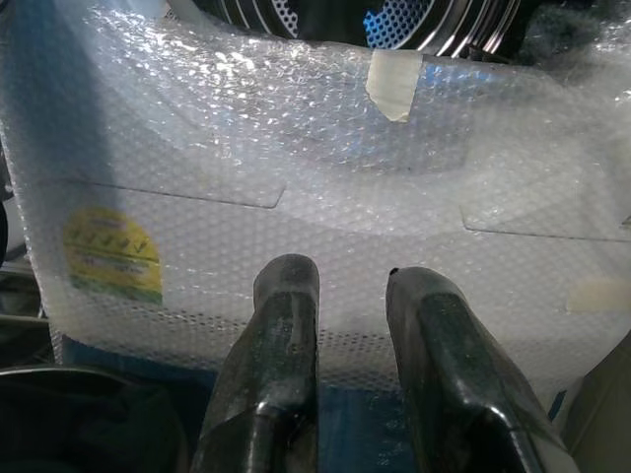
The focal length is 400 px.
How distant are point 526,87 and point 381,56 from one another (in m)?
0.102

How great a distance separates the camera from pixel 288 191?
11.27 inches

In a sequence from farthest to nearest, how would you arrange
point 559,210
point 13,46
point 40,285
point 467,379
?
point 40,285 → point 559,210 → point 13,46 → point 467,379

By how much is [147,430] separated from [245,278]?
0.146 m

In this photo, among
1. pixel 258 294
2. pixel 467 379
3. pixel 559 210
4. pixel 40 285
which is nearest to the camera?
pixel 467 379

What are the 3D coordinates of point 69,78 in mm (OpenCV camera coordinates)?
(-165, -105, 263)

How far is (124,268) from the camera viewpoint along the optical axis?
319 millimetres

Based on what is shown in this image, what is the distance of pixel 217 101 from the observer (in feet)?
0.883

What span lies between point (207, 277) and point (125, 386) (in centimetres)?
14.2

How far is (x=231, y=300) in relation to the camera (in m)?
0.324

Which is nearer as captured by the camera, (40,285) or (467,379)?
(467,379)

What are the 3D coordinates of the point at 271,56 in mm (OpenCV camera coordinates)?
(-31, -119, 263)

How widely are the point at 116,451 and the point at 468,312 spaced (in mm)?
320

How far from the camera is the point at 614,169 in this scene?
287 mm

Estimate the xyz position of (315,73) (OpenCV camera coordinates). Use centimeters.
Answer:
(-0.1, -10.8, 26.4)

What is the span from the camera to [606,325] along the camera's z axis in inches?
14.09

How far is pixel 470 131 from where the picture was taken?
27.8 cm

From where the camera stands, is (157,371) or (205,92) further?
(157,371)

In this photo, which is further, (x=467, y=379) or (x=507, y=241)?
(x=507, y=241)

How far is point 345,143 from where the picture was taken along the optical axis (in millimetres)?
276

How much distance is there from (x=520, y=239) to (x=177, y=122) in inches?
10.41

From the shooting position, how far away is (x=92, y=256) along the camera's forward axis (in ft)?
1.041

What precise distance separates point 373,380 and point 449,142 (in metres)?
0.220
